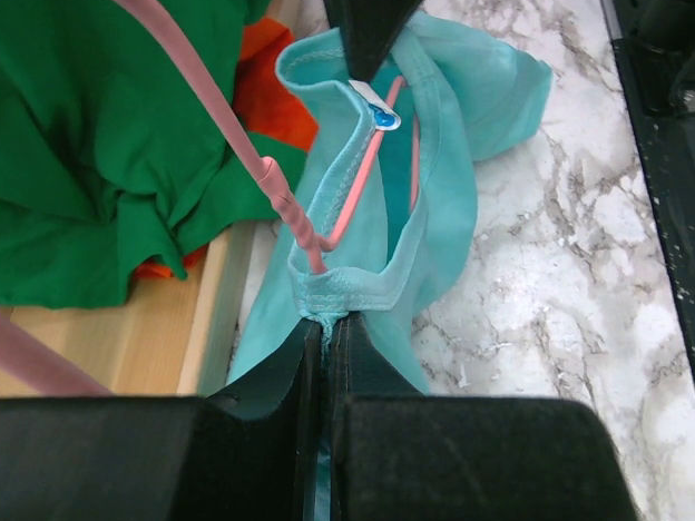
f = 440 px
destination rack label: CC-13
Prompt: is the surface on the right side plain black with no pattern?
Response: no, it's mostly white with a grey marble pattern.

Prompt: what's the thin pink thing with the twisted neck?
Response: a clothes hanger

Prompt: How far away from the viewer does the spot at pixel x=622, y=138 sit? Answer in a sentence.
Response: It's about 42.5 cm away.

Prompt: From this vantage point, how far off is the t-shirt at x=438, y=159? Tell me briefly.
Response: Roughly 25.0 cm.

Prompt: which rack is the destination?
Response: the destination is rack CC-13.

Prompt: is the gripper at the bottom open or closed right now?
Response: closed, pinching some fabric

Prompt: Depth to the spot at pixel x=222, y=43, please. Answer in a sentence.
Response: I'd say 30.3 cm.

